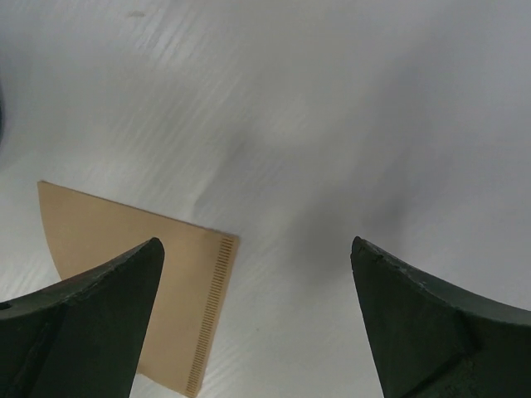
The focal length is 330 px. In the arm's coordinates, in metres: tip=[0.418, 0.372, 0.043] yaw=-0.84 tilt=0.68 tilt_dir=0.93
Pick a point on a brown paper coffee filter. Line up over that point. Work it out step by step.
Brown paper coffee filter: pixel (89, 230)
Going straight down, the gripper lands at: (263, 234)
Error right in the image ~ -0.101 m
Error up in the image ~ -0.003 m
Image right, in the arm's axes = (cos(yaw), sin(yaw)) = (cos(-0.84), sin(-0.84)) = (0.667, -0.745)
Image up, in the arm's axes = (-sin(yaw), cos(yaw)) = (0.745, 0.667)
Move = error right * image right + error up * image up = -0.101 * (0.667, -0.745) + (-0.003) * (0.745, 0.667) = (-0.070, 0.073) m
Goal = tip + move = (0.418, 0.372) + (-0.070, 0.073) = (0.348, 0.445) m
Length of the move = sqrt((-0.070)**2 + 0.073**2) = 0.101 m
Lined up already (within 0.02 m)? 0.101 >= 0.02, so no
